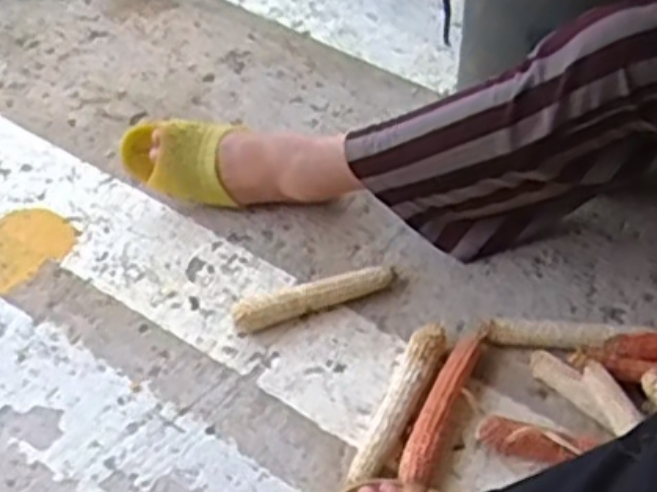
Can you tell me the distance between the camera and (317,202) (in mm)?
1070

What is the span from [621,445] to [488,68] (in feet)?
2.28

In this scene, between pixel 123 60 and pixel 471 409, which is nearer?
pixel 471 409

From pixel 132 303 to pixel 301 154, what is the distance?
0.827ft

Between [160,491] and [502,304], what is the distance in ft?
1.38

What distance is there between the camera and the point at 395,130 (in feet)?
3.09

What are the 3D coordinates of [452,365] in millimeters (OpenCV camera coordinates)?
(129, 125, 917)

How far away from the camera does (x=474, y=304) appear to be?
0.99 metres

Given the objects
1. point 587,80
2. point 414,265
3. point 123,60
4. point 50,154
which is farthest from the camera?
point 123,60

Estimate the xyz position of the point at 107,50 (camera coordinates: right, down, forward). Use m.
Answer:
(-0.324, -0.286, 1.327)

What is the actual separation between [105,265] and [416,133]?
1.278 feet

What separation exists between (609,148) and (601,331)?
194 millimetres

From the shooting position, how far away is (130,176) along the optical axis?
111.9 centimetres

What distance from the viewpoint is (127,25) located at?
4.557 feet

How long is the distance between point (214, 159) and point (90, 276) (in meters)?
0.20

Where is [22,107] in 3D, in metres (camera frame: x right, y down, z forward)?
(-0.418, -0.190, 1.242)

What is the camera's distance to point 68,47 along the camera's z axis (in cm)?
132.9

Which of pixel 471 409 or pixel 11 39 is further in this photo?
pixel 11 39

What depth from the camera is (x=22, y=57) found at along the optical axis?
131.3 centimetres

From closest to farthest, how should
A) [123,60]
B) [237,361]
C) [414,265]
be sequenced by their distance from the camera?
[237,361] → [414,265] → [123,60]

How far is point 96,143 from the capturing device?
1189mm

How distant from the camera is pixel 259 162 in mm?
1040

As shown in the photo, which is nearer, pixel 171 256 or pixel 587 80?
pixel 587 80
